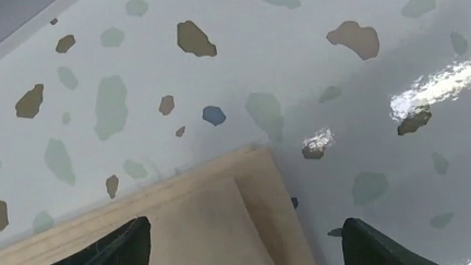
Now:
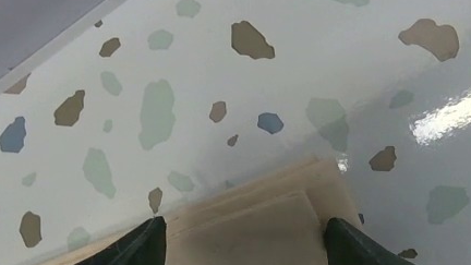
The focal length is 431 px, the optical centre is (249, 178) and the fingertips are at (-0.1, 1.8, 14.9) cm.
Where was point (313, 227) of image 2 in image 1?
[251, 209]
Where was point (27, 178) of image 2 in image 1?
out of view
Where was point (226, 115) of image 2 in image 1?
[174, 108]
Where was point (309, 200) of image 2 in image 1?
[249, 185]
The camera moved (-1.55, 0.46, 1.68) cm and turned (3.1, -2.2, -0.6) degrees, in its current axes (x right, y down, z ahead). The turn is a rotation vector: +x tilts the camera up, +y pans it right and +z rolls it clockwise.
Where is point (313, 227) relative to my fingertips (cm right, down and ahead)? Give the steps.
Match in image 1: (251, 209)
Lens distortion: small
With the camera's turn undone = (251, 209) rotated by (-3.1, 2.2, 0.6) degrees = (267, 233)
Shift in x = 267 - 313 = -46 px
Pixels from centre = 267 - 249 = 18 px
Depth = (focal length * move right - pixels from centre * move ahead) / shift = (431 * (-1.55) - 18 * 1.68) / (-46) = (-668.05 - 30.24) / (-46) = -698.29 / (-46) = 15.2 cm
Right of the camera = (x - centre x) * depth / focal length = (313 - 249) * 15.2 / 431 = 2.3 cm
Down from the camera = (y - centre y) * depth / focal length = (227 - 178) * 15.2 / 431 = 1.7 cm
Offset = (right, down, depth) - fingertips = (2.3, 1.7, 15.2) - (-0.1, 1.8, 14.9) = (2.4, -0.1, 0.3) cm
Is that point where the fingertips would close? maybe
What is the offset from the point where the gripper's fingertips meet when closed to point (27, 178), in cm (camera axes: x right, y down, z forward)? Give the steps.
Match in image 1: out of view, so can't triangulate
Estimated depth: about 19.0 cm
Right of the camera = (x - centre x) * depth / focal length = (27 - 249) * 19.0 / 431 = -9.8 cm
Down from the camera = (y - centre y) * depth / focal length = (178 - 178) * 19.0 / 431 = 0.0 cm
Offset = (right, down, depth) - fingertips = (-9.8, 0.0, 19.0) - (-0.1, 1.8, 14.9) = (-9.7, -1.8, 4.1) cm
Is that point where the fingertips would close? no
